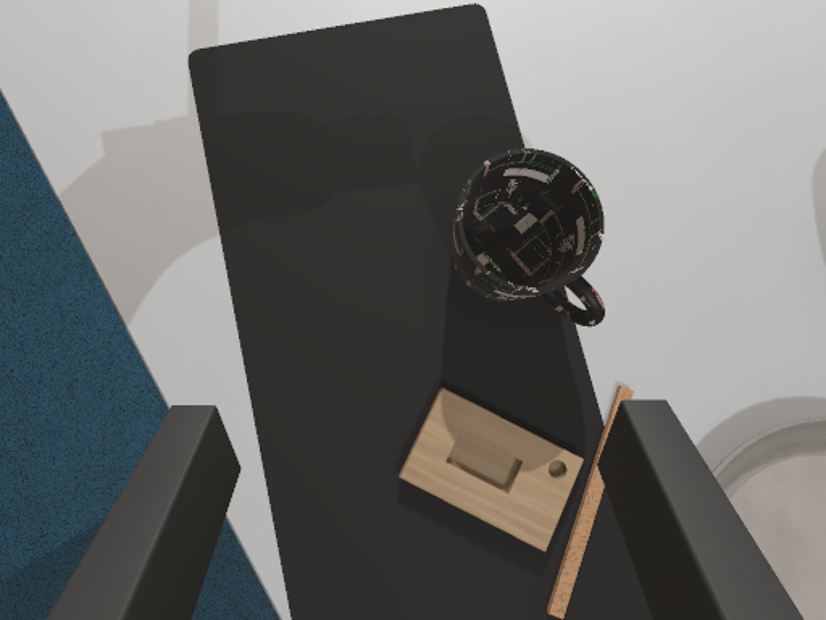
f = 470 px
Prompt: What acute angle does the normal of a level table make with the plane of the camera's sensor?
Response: approximately 81 deg

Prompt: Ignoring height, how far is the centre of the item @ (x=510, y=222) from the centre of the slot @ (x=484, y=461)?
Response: approximately 5.5 inches

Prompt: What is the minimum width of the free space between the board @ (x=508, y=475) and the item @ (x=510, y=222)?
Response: approximately 2.6 inches

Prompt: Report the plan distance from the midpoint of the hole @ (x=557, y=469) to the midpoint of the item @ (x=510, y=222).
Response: approximately 5.8 inches

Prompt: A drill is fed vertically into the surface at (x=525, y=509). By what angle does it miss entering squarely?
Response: approximately 0 deg

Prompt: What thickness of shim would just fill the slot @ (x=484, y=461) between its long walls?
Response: approximately 0.9 inches

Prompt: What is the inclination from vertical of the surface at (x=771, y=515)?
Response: approximately 90 deg

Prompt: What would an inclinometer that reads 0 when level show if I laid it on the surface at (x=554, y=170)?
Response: approximately 86 deg

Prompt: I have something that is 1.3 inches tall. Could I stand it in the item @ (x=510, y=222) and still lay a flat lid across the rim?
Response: yes

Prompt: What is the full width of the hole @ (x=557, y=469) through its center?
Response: approximately 0.5 inches

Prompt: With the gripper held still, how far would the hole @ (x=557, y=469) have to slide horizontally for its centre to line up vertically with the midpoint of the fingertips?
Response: approximately 4.3 inches

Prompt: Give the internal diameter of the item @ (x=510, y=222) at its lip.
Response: approximately 3.0 inches

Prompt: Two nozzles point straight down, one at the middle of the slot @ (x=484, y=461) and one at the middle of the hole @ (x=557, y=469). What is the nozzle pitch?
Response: approximately 1.8 inches

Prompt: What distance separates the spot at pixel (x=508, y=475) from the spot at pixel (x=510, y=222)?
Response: approximately 6.6 inches

